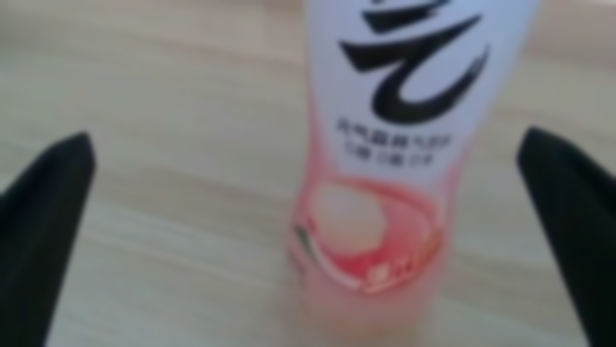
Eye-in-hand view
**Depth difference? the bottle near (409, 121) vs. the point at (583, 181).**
5 centimeters.

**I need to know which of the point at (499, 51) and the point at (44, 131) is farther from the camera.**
The point at (44, 131).

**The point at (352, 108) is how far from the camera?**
16 centimeters.

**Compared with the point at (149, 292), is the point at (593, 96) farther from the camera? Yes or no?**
Yes.

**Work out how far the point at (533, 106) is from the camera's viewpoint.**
35 centimeters.

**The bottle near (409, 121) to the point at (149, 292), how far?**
13 centimeters.

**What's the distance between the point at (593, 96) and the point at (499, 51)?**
25 centimeters.

